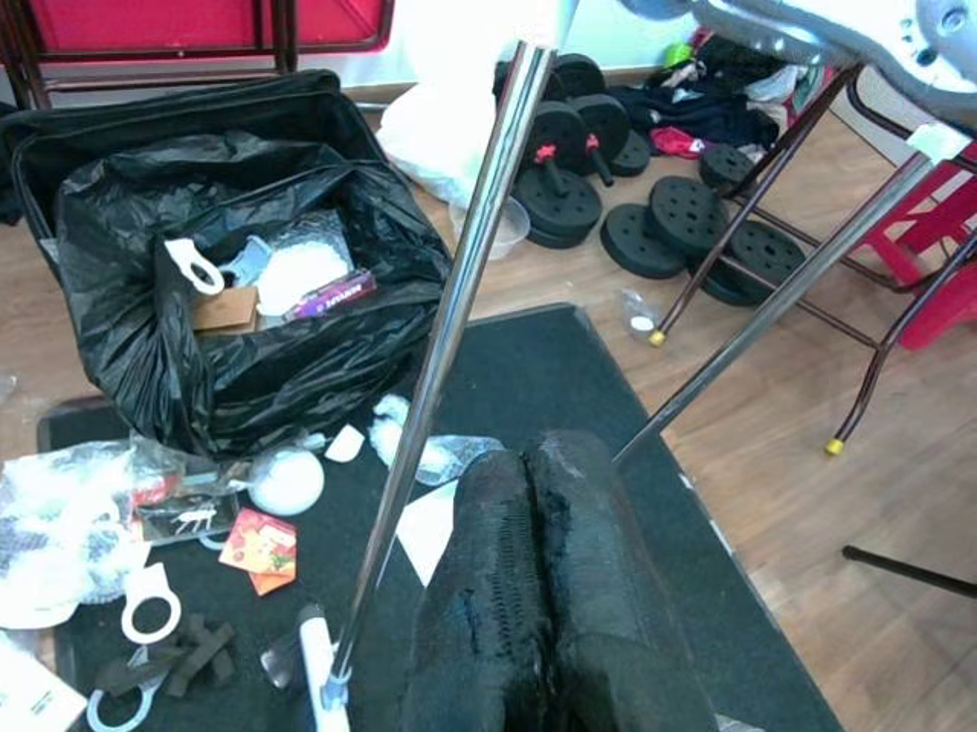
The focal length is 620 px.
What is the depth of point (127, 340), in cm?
63.7
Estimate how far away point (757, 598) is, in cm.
95.7
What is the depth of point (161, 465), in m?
0.745
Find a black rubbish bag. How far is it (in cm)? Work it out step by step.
Location: (222, 397)
Edge pixels: (76, 337), (429, 227)
Size in the image = sqrt((429 - 76)**2 + (337 - 227)**2) = 370 px
Real size ~ 44.2 cm
Distance from the camera = focal length * real size / size in the image = 620 * 44.2 / 370 = 74.1 cm
